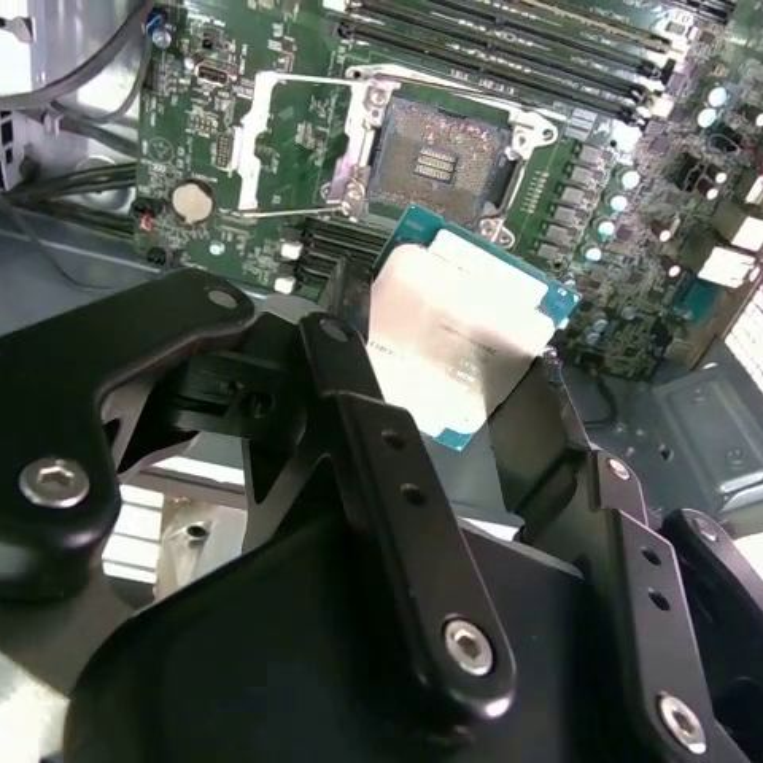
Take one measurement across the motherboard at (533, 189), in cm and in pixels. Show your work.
Actual size ≈ 30.2 cm
Endpoints: (139, 189), (751, 189)
Size in pixels = 751 - 139 = 612 px
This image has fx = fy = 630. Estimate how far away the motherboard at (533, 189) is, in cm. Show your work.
Distance from the camera = focal length · actual size / size in pixels = 630 · 30.2 / 612 = 31.1 cm
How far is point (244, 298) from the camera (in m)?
0.109
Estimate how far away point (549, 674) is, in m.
0.073
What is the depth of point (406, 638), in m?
0.062
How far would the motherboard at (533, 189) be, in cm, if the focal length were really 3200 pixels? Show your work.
Distance from the camera = focal length · actual size / size in pixels = 3200 · 30.2 / 612 = 157.9 cm
